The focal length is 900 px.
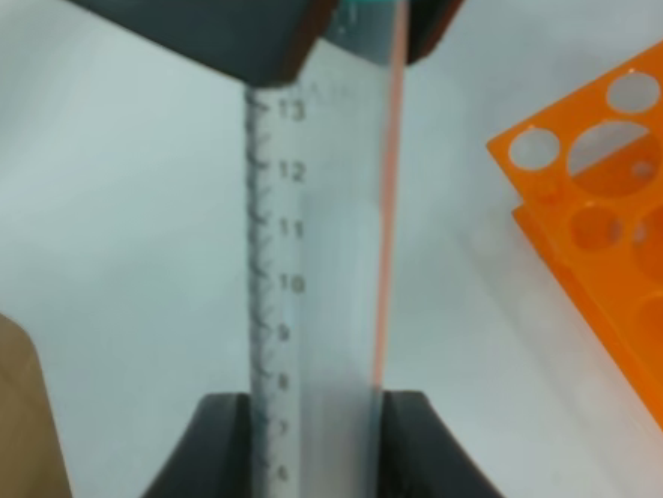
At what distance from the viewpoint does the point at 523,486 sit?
32.3 cm

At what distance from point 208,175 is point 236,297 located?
58mm

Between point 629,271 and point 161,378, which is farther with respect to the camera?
point 161,378

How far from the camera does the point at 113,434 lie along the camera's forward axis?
37.3 cm

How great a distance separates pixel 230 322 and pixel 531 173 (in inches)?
6.07

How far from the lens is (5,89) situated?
452mm

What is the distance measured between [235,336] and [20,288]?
10.8 cm

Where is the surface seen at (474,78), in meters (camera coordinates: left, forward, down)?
(-0.058, 0.374, -0.069)

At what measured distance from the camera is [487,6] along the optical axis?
38.3 centimetres

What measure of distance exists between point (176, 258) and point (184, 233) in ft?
0.036

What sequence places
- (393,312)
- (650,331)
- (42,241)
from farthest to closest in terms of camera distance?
(42,241), (393,312), (650,331)

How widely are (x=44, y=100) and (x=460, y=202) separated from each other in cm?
21.5

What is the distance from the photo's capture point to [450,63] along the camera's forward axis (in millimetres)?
382

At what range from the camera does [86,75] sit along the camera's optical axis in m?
0.436

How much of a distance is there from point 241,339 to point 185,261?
4.4 centimetres

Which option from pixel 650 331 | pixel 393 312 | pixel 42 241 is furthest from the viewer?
pixel 42 241

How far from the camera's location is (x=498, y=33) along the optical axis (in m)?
0.377

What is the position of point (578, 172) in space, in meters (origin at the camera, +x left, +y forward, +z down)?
(-0.084, 0.318, -0.026)

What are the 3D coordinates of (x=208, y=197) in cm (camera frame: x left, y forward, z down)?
(5.4, 39.1, -2.2)

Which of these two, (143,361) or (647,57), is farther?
(143,361)

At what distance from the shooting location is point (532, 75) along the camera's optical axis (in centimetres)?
36.4

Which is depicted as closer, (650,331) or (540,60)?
(650,331)

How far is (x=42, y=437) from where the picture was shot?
1086 millimetres
